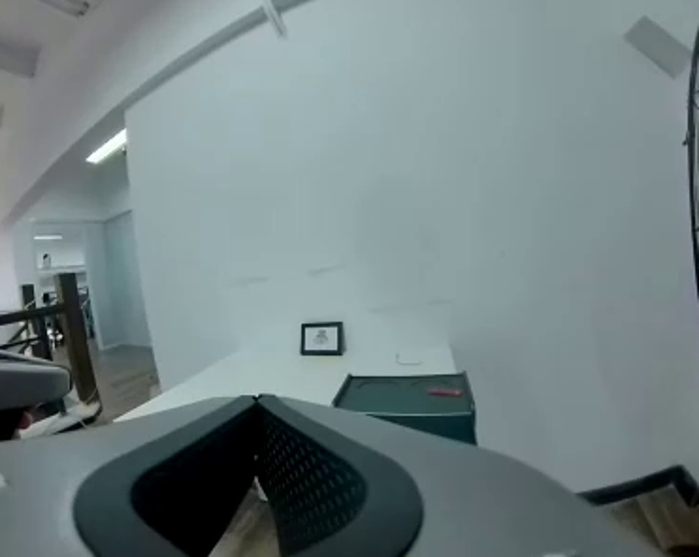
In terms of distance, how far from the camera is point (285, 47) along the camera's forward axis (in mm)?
879

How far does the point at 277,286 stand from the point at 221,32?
3.619 feet

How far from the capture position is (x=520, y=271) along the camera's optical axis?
2.738 ft

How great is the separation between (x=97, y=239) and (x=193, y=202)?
399.2 centimetres

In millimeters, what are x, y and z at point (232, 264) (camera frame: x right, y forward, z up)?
(-449, 1039, 54)

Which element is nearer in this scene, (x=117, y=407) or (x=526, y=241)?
(x=526, y=241)

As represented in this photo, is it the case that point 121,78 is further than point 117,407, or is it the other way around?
point 117,407

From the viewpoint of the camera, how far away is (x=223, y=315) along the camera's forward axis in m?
1.078

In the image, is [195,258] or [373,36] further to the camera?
[195,258]

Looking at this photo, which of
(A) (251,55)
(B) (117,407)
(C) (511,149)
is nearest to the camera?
(C) (511,149)

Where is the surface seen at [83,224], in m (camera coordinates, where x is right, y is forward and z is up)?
(-4.022, 3.081, 0.822)

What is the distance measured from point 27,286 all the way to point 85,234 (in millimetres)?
1555

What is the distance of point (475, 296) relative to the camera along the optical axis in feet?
2.861

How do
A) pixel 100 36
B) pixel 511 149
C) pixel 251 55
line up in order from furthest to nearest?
pixel 100 36
pixel 251 55
pixel 511 149

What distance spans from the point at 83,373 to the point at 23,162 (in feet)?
7.147

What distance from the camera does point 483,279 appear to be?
0.862 meters

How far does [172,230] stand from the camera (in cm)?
108.8

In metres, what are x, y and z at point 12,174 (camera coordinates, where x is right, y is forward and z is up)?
(-3.496, 1.532, 1.135)

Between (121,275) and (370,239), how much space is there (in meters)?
4.344

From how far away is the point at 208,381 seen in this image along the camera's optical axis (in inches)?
30.96

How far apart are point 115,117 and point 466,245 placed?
73.08 inches

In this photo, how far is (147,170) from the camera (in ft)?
3.557

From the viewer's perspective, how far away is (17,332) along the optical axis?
1632 millimetres
